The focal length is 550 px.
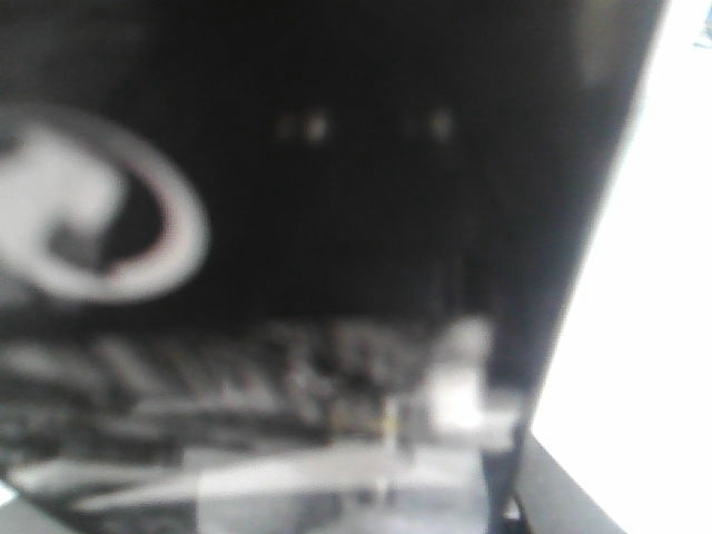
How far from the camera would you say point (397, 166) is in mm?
40

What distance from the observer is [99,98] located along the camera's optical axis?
37mm

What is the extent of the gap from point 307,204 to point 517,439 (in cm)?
3.2

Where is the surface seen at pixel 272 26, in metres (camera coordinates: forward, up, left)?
(0.036, 0.015, 0.005)

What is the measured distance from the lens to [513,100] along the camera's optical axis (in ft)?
0.125

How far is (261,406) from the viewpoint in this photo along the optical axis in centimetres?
4.9

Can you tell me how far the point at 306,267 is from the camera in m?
0.042

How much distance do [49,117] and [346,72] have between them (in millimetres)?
21

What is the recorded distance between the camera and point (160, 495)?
0.183 feet

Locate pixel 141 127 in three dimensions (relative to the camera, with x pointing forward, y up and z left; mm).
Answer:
(38, 8, 14)

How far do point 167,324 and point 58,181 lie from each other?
1.4 cm

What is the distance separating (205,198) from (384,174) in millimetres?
13

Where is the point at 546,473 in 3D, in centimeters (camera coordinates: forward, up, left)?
(7.7, -3.2, -2.8)

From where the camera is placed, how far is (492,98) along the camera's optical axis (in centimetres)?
3.8

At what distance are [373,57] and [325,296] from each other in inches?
0.72

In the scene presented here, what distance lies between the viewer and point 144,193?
4.1 centimetres

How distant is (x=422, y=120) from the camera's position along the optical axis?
3.9 cm
